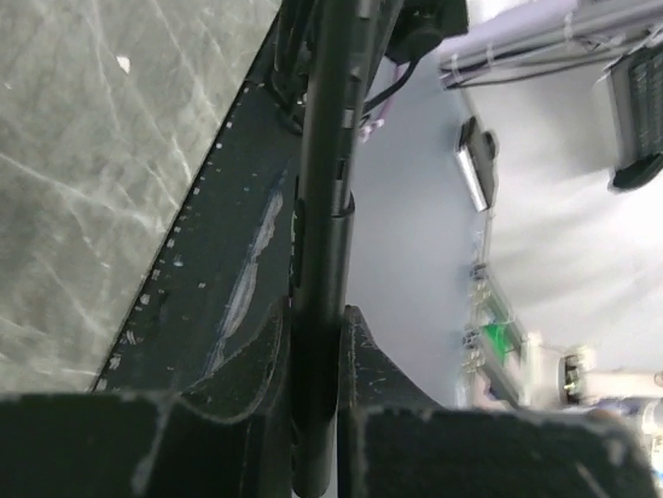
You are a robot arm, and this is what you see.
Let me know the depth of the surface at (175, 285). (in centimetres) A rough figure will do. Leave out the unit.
29
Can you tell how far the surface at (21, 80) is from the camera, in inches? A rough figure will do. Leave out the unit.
9
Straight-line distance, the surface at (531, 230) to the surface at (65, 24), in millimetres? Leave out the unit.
1088
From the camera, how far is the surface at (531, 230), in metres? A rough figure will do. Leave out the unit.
1.14
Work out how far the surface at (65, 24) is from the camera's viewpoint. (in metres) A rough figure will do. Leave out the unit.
0.25
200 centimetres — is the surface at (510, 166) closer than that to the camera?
Yes
